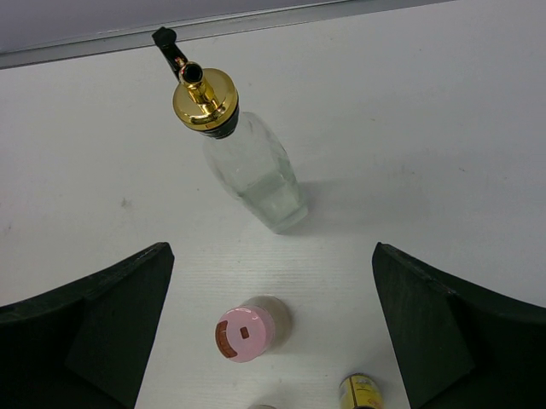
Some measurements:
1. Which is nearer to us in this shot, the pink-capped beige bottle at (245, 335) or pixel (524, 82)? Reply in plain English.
Between the pink-capped beige bottle at (245, 335) and pixel (524, 82), the lens is nearest to the pink-capped beige bottle at (245, 335).
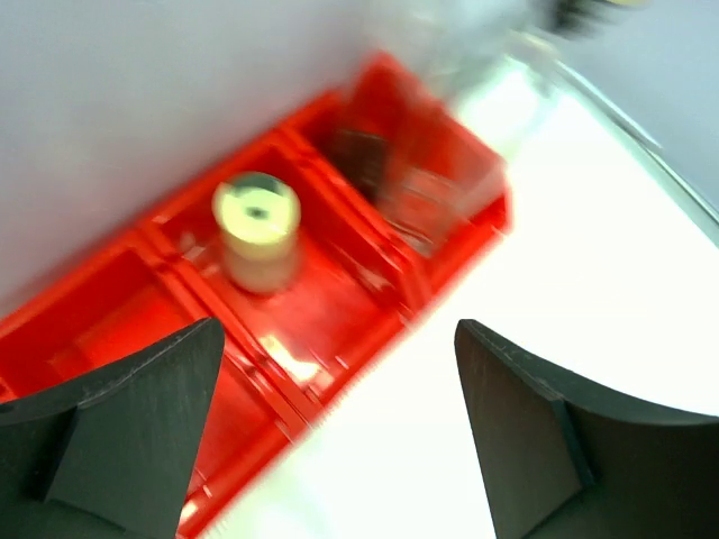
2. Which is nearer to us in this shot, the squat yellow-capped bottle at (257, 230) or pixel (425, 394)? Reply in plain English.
Between the squat yellow-capped bottle at (257, 230) and pixel (425, 394), the lens is nearest to the squat yellow-capped bottle at (257, 230).
